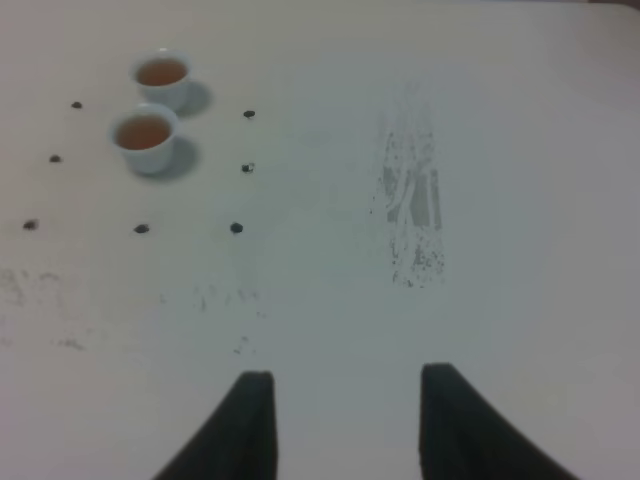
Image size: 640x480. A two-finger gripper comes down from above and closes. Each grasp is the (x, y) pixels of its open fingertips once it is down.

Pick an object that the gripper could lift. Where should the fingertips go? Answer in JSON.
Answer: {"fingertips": [[102, 164], [196, 142]]}

